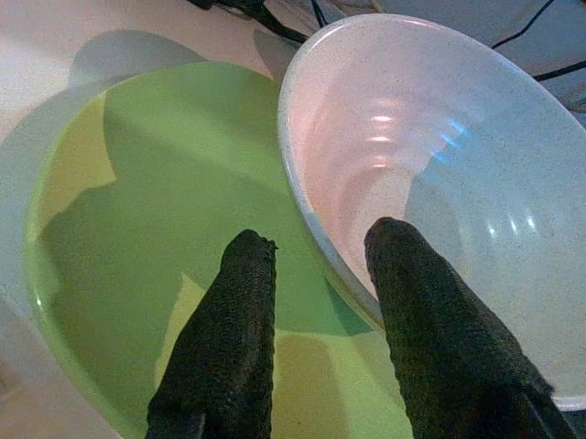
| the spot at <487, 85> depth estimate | 16.7 cm |
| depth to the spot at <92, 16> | 23.2 cm |
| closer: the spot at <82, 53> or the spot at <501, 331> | The spot at <501, 331> |
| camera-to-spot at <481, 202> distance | 17.9 cm |
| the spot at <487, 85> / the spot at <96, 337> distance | 18.5 cm |
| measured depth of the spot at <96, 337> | 10.4 cm |
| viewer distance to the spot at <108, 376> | 9.9 cm |
